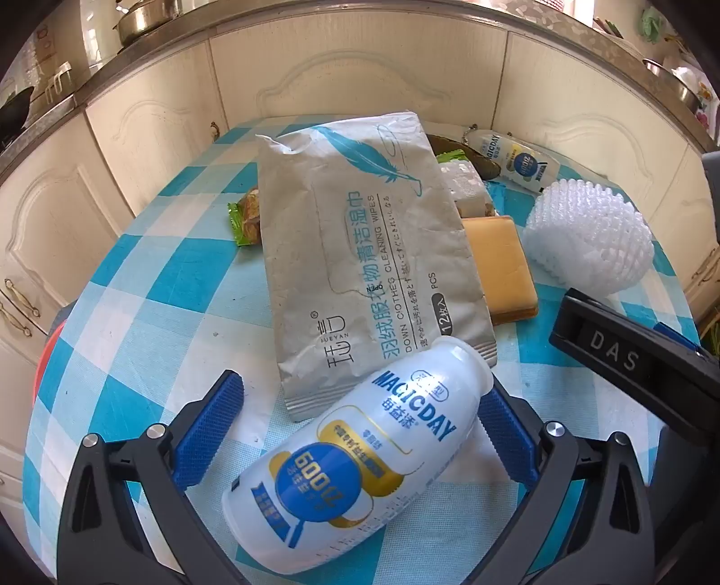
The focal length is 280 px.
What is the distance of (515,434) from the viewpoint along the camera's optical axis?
6.9 centimetres

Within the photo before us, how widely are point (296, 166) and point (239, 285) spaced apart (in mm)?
76

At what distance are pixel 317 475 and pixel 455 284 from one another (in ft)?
0.31

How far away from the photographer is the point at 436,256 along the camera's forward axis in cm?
11.8

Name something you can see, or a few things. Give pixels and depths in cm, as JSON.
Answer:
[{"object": "white MAGICDAY bottle", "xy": [355, 446], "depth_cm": 6.6}, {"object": "green snack wrapper", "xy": [245, 218], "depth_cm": 16.7}]

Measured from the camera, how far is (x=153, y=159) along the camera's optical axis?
41.4cm

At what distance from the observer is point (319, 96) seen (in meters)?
0.31

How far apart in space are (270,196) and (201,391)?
9.7 cm

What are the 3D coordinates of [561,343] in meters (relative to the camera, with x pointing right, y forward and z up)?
(0.086, 0.091, -0.021)

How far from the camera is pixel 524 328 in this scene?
129 mm

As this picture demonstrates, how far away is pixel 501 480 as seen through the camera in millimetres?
85

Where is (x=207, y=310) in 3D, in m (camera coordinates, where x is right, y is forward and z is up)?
(-0.083, 0.139, -0.009)

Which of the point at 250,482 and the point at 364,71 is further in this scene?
the point at 364,71

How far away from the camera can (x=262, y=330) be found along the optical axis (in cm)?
13.2

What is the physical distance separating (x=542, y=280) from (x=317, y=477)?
0.552ft

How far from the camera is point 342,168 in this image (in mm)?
113

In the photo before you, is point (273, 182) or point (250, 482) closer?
point (250, 482)

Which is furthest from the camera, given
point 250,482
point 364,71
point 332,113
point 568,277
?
point 332,113
